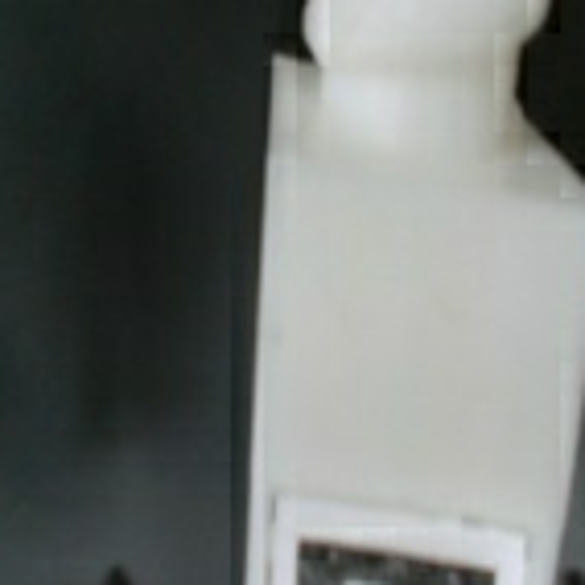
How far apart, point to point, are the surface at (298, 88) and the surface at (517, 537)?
3.6 centimetres or so.
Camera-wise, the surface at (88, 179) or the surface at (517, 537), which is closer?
The surface at (517, 537) is closer to the camera.
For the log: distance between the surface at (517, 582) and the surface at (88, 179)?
The distance is about 5.9 centimetres.
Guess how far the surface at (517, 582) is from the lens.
Estimated at 6.4 centimetres.
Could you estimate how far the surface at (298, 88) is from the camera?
It's roughly 7.5 centimetres from the lens.
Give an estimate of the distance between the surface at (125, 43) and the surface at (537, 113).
approx 5.4 centimetres
